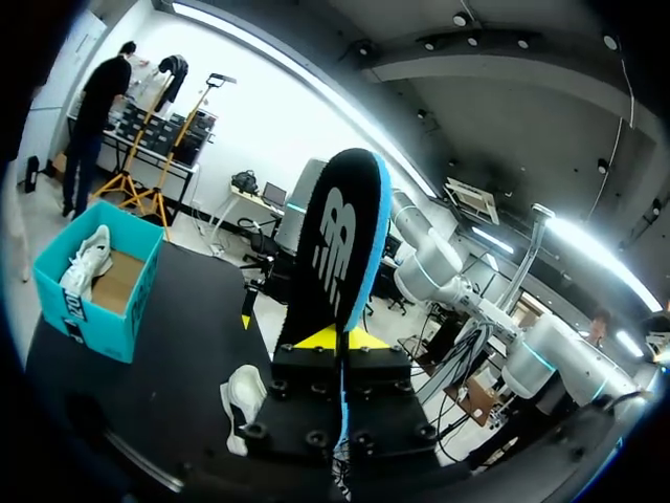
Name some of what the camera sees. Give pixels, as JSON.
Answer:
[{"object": "insole", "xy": [341, 241]}]

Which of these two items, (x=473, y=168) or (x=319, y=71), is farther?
(x=473, y=168)

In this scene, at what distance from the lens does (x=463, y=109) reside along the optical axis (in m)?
2.612

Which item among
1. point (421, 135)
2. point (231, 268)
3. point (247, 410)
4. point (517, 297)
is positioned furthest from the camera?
point (517, 297)

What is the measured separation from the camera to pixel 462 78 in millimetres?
1983

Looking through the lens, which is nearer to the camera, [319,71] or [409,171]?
[319,71]

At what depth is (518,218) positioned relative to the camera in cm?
412.5

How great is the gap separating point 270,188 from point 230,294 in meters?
2.607

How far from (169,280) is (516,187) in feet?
16.858

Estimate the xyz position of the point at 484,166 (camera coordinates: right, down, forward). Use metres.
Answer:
(2.971, -1.661, 3.610)

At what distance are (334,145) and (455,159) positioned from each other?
2.856 meters

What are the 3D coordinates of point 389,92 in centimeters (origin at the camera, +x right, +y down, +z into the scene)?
(89.4, -273.7, 315.5)

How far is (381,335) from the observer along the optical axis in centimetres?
306.2

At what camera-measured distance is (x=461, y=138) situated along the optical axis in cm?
341.4

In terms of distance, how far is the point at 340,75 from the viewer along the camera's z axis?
267.8cm

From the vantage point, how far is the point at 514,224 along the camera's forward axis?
4222 mm

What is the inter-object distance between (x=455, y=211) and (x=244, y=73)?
5.631 metres

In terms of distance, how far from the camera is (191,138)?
201.7cm
